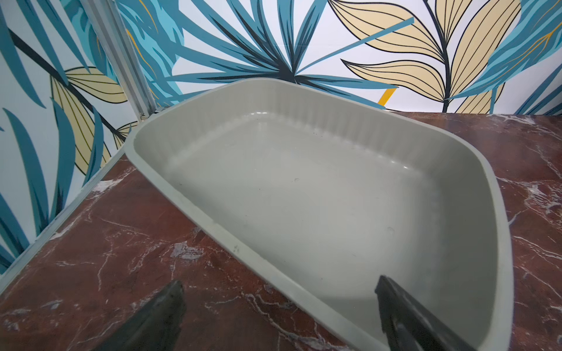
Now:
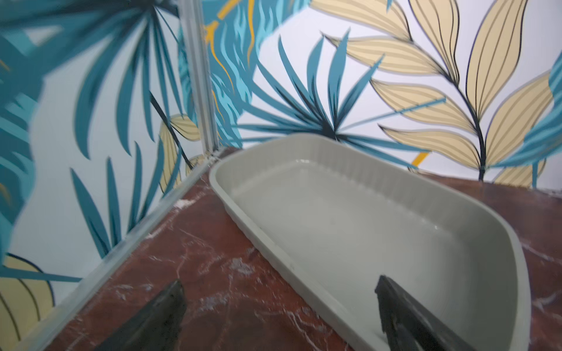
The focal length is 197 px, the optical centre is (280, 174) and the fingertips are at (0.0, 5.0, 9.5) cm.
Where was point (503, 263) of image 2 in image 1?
[478, 195]
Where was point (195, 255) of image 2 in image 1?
[124, 248]
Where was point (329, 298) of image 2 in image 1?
[285, 280]
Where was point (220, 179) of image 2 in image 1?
[145, 147]
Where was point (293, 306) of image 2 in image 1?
[253, 287]
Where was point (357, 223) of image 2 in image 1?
[324, 176]
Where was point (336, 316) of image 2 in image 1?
[296, 302]
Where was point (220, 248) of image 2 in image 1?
[157, 233]
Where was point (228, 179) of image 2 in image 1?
[159, 146]
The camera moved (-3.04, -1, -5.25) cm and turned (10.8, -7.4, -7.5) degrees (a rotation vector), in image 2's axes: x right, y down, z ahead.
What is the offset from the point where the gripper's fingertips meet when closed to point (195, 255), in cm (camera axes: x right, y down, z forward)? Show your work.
Same point in image 1: (124, 248)
Lens distortion: small
Without the rotation = (124, 248) rotated by (-10.8, 7.4, 7.5) degrees = (141, 264)
Parallax in x = 141 - 195 = -54 px
Pixels from centre = 141 - 280 = -139 px
Depth = (focal length * move right - pixels from centre * move ahead) / parallax = (197 * (-3.04) - (-139) * (-5.25)) / (-54) = (-598.88 - 729.75) / (-54) = -1328.63 / (-54) = 24.6 cm
Right of the camera ~ -10.6 cm
Down from the camera ~ 9.4 cm
Offset = (right, down, depth) - fingertips = (-10.6, 9.4, 24.6) - (0.0, 5.0, 9.5) = (-10.6, 4.4, 15.1) cm
Between the fingers? no
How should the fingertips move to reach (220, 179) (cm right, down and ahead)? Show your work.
Same point in image 1: (145, 147)
Lens distortion: small
Without the rotation = (145, 147) rotated by (-10.8, 7.4, 7.5) degrees = (183, 171)
Parallax in x = 183 - 220 = -37 px
Pixels from centre = 183 - 280 = -97 px
Depth = (focal length * move right - pixels from centre * move ahead) / parallax = (197 * (-3.04) - (-97) * (-5.25)) / (-37) = (-598.88 - 509.25) / (-37) = -1108.13 / (-37) = 29.9 cm
Right of the camera ~ -9.1 cm
Down from the camera ~ 0.6 cm
Offset = (right, down, depth) - fingertips = (-9.1, 0.6, 29.9) - (0.0, 5.0, 9.5) = (-9.1, -4.4, 20.4) cm
Between the fingers? no
